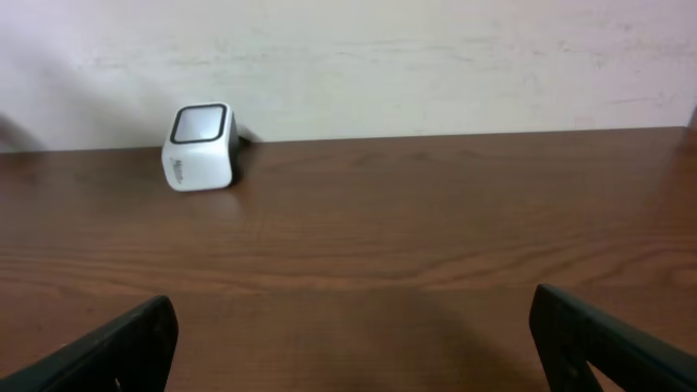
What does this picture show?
A small, boxy, silvery-white device stands on a brown wooden surface against a pale wall, with two dark gripper fingers in the lower corners.
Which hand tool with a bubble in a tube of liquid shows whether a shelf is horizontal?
A spirit level
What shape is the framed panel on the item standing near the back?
It is roughly square with rounded corners.
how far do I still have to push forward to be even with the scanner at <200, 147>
About 37.3cm.
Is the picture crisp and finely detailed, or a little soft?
A little soft
